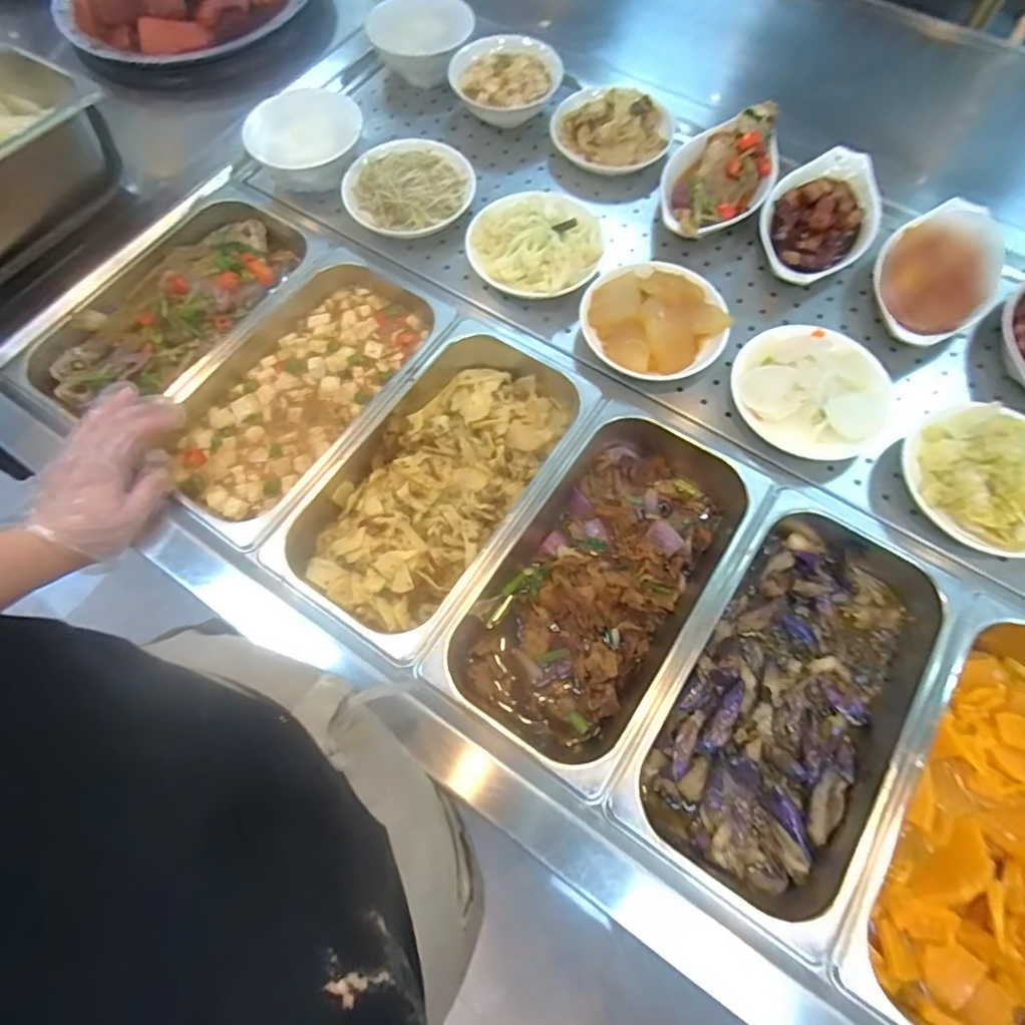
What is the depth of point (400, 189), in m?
0.64
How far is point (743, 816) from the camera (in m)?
0.45
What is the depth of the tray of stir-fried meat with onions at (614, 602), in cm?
52.2
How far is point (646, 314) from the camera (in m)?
0.56
